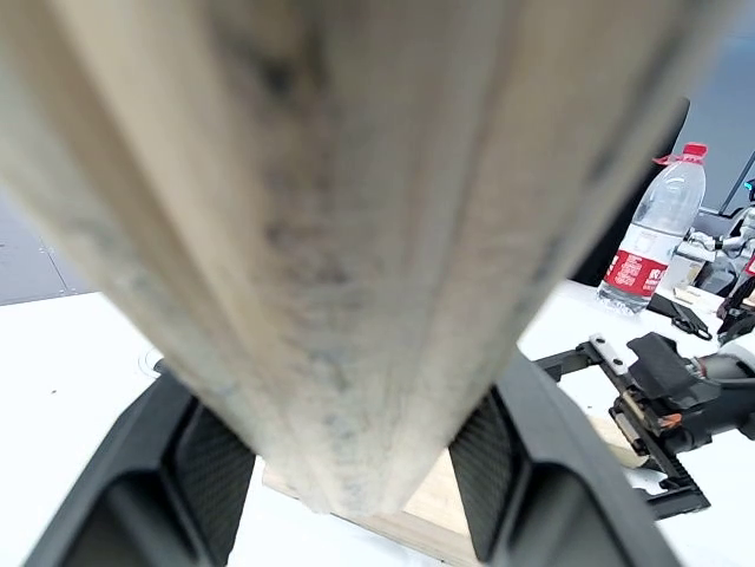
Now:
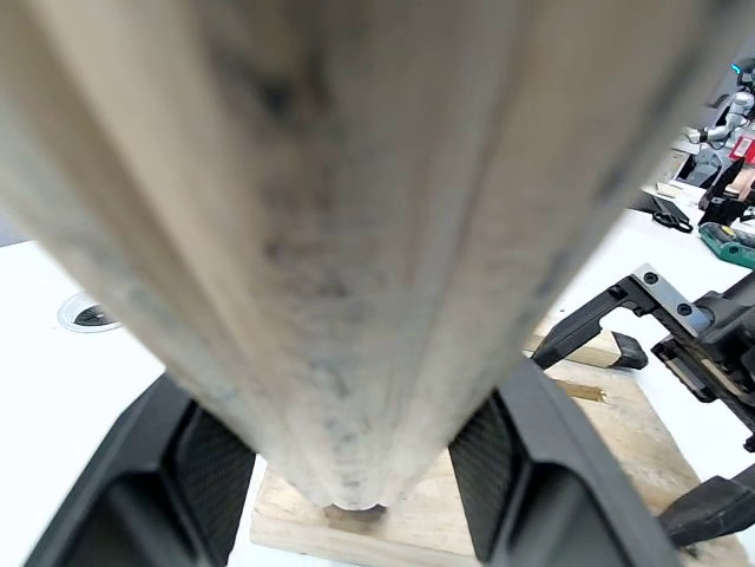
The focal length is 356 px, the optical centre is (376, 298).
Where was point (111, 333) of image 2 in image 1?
hidden
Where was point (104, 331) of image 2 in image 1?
hidden
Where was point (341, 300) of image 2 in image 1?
moved
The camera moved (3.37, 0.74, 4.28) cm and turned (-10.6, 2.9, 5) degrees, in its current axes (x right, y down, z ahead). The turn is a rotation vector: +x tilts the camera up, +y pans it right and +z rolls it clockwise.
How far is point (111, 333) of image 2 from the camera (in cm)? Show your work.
Same point in image 1: hidden, so can't triangulate
Depth ≈ 25.0 cm
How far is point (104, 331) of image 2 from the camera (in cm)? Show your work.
Same point in image 1: hidden, so can't triangulate
Depth ≈ 25.1 cm
